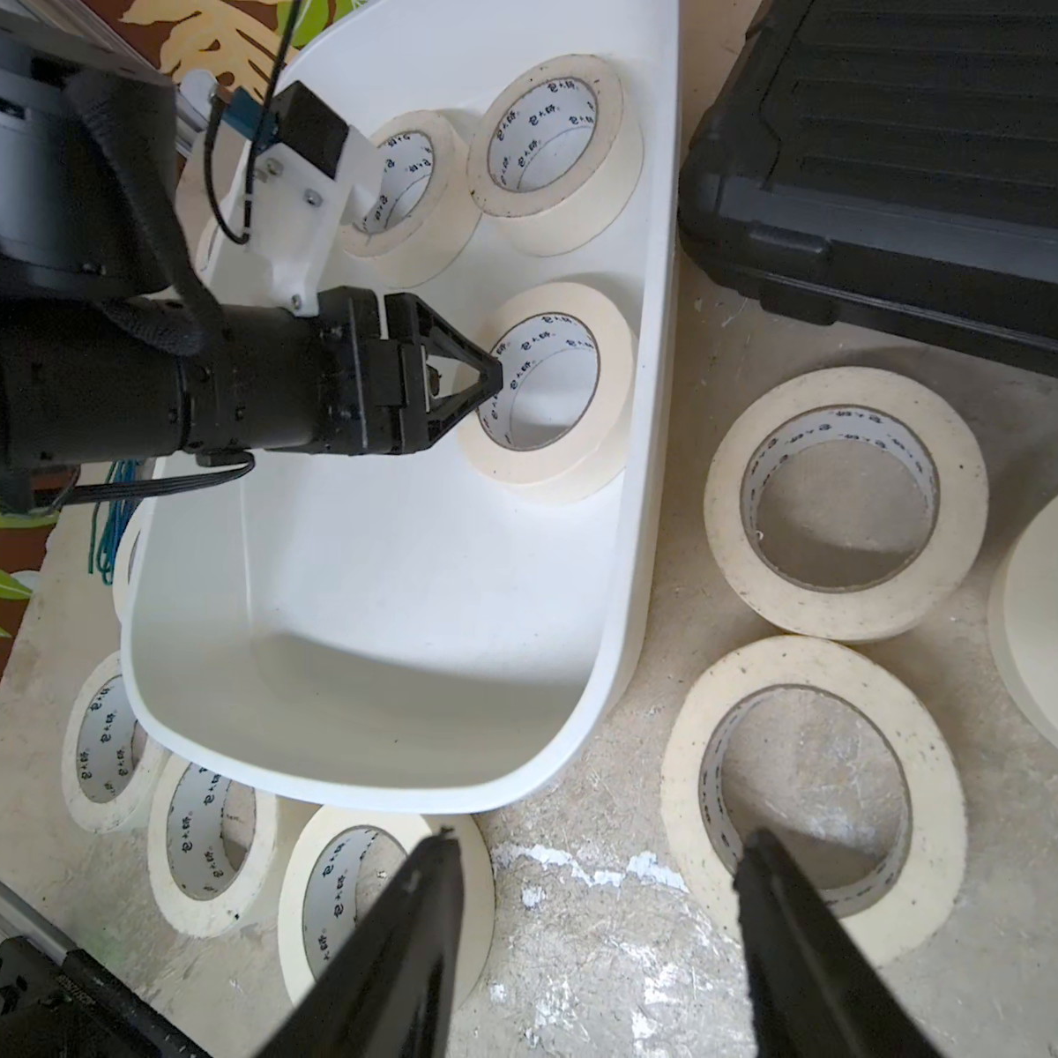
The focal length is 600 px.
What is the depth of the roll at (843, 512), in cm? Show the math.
Real size ≈ 11.3 cm
Opposite edges: (821, 636), (870, 368)
Size in the image = √((870 - 821)² + (636 - 368)²) = 272 px
Distance = focal length × real size / size in the image = 600 × 11.3 / 272 = 24.9 cm
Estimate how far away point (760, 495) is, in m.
0.308
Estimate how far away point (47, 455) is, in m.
0.193
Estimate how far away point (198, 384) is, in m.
0.221
